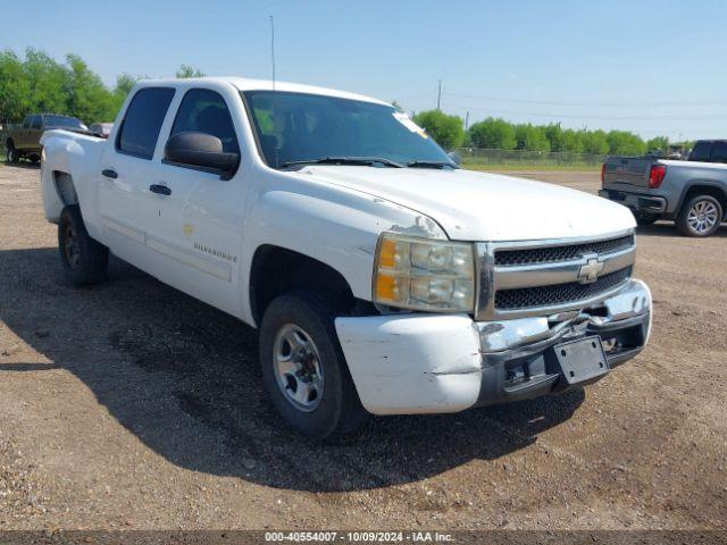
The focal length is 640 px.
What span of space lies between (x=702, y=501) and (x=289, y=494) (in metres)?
1.94

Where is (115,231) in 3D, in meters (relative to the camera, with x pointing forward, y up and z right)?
(5.18, 0.34, -2.02)

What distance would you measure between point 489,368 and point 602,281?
3.45 ft

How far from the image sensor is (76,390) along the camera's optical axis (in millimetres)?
3881

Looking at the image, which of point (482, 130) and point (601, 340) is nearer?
point (601, 340)

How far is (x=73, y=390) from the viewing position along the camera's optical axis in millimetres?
3879

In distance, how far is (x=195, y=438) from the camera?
337 cm

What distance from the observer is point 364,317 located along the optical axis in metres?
2.89

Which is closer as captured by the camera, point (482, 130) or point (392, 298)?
point (392, 298)

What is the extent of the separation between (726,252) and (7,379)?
977 cm

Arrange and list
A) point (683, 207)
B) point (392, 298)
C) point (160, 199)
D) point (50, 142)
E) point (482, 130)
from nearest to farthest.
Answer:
point (392, 298)
point (160, 199)
point (50, 142)
point (683, 207)
point (482, 130)

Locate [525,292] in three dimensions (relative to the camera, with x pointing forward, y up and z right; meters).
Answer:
(3.02, -0.09, 0.77)

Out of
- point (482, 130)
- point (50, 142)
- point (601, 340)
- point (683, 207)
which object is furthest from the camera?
point (482, 130)

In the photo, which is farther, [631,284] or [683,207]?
[683,207]

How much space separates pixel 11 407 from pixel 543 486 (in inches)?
115

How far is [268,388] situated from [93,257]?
10.3 feet

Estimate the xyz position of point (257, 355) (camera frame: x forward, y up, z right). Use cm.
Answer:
(461, -60, -77)

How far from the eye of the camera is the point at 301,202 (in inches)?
128

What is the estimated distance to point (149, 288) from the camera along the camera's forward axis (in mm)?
6172

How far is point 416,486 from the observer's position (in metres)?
3.04

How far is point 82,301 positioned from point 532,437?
413 centimetres

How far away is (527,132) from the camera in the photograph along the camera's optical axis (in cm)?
7538

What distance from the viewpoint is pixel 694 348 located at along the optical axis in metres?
5.11
